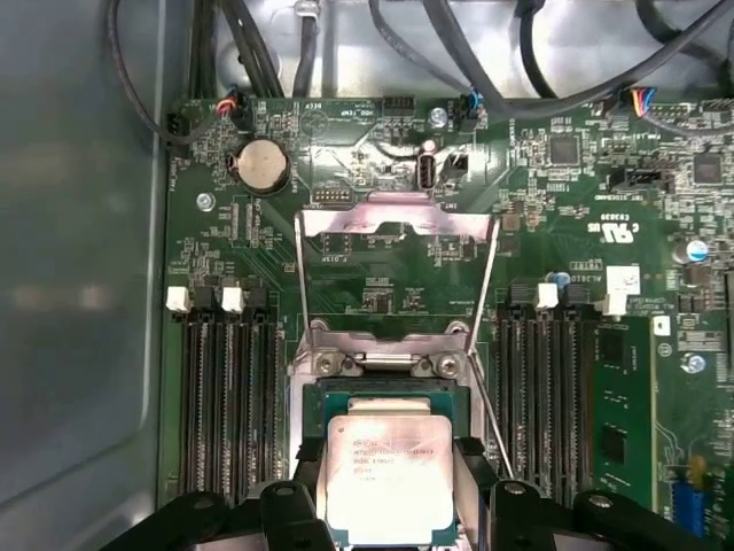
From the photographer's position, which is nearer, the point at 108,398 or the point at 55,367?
the point at 55,367

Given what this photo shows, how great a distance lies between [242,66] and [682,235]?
0.659 ft

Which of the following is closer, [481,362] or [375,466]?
[375,466]

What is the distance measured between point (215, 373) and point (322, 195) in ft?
0.27

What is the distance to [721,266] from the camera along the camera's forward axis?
18.0cm

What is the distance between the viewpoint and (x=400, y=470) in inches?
6.09

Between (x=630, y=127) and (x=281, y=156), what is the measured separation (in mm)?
142

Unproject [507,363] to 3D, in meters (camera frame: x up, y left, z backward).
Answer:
(-0.032, -0.056, -0.177)

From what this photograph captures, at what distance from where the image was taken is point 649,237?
18.1 cm

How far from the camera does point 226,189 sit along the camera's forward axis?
0.19 m

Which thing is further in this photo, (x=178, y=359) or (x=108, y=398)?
(x=178, y=359)

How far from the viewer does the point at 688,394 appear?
17.7cm

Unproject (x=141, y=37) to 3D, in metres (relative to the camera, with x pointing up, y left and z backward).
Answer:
(0.091, 0.083, -0.168)

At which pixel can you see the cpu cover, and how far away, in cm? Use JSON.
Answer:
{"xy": [396, 219], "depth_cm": 13.7}

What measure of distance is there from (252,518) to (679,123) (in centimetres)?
21.1

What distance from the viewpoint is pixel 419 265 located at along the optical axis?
7.17 inches

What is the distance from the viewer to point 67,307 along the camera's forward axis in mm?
130

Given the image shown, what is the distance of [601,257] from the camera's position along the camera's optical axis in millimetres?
181

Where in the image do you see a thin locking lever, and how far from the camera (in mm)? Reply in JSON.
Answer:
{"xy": [496, 428], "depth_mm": 176}
